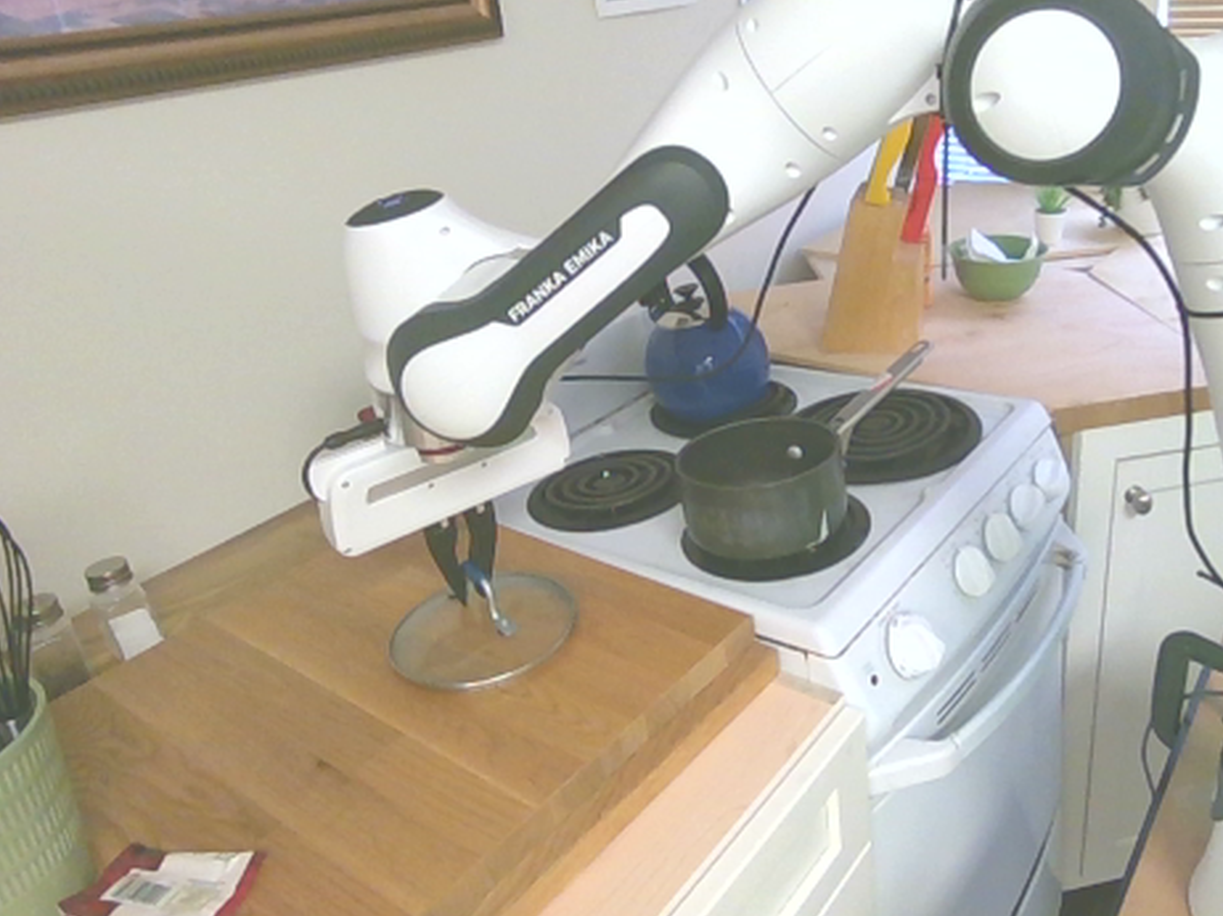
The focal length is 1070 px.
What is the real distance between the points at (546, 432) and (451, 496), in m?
0.091
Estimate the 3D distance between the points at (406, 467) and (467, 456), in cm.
5.0
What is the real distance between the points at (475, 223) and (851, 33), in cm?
30.8
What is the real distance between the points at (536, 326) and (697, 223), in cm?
11.7
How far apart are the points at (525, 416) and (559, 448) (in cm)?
22.3
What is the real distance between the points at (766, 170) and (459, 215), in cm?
24.5
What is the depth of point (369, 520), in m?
0.802
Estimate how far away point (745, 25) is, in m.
0.605
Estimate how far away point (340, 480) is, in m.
0.776
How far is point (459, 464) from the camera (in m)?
0.838
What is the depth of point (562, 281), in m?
0.622
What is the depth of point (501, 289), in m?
0.632
